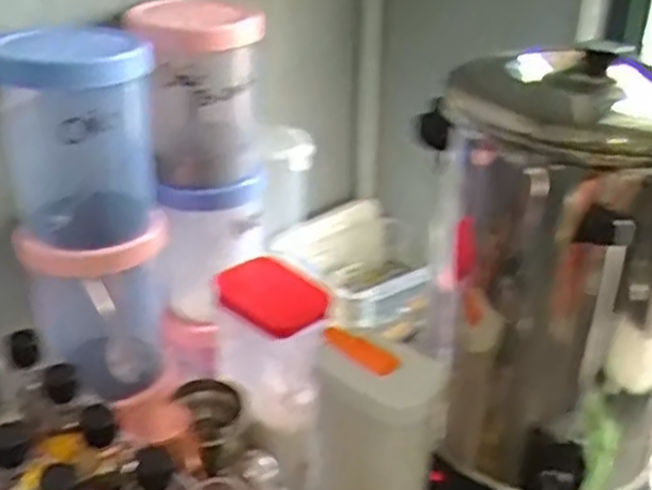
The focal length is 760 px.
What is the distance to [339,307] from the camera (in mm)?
1036

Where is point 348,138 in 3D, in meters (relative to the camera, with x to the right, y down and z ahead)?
(0.039, -0.179, 1.270)

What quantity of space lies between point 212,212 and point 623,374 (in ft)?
1.93

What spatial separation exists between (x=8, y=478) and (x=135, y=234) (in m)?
0.26

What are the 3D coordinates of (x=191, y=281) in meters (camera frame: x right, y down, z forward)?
(-0.151, 0.041, 0.854)

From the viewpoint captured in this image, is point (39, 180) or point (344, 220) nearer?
point (39, 180)

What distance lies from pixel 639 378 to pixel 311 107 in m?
0.64

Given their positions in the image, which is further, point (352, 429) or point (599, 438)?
point (599, 438)

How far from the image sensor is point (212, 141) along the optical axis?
2.687 feet

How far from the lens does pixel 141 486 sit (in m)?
0.56

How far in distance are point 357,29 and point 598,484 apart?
0.72 meters

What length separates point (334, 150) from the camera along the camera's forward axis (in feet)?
4.24

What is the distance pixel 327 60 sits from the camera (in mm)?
1193

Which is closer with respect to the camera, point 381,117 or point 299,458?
point 299,458

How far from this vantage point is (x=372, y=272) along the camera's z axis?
4.037 feet

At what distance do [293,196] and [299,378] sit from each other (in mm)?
283

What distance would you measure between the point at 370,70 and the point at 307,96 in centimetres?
11.4

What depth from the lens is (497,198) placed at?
0.76 meters

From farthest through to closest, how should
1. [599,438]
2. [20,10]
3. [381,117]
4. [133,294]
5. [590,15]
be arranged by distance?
[381,117] → [590,15] → [599,438] → [133,294] → [20,10]

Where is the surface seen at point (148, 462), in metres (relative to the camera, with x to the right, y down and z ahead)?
(-0.131, 0.160, 0.562)

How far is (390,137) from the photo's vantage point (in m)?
1.22

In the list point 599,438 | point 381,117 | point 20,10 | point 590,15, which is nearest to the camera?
point 20,10

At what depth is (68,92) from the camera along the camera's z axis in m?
0.63
